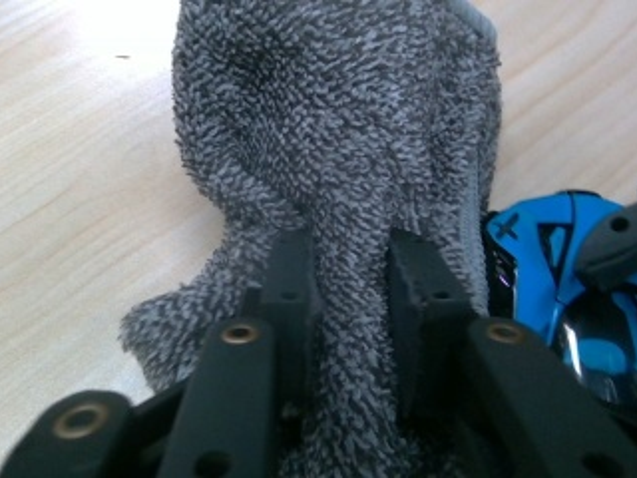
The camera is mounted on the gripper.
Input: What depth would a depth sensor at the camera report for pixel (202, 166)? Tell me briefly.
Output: The camera sees pixel (202, 166) at a depth of 95 mm.
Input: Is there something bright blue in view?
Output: Yes, on the right side.
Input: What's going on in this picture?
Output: A black two-fingered gripper is positioned around a fuzzy grey cloth on a light wood-grain surface, with a blue and black object to the right.
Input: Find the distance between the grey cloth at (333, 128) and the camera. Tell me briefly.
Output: Measured from the camera, the grey cloth at (333, 128) is 90 mm away.
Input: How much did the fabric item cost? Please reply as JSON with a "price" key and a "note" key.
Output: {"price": null, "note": "The photo can't show what it cost."}
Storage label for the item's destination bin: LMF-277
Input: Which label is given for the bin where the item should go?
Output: The bin's label is LMF-277.
